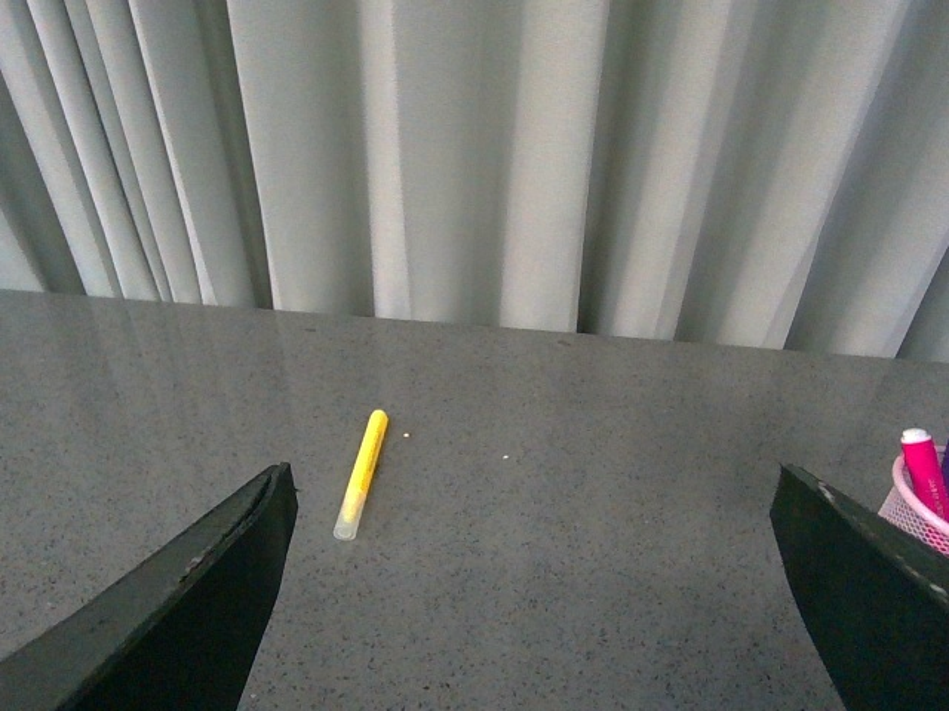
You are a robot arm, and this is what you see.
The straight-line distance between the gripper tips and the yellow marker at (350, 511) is 339 mm.
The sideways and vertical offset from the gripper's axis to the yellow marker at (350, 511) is 96 mm to the left and 229 mm down.
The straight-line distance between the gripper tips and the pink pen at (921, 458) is 341 mm.
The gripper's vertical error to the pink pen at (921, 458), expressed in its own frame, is 145 mm down.
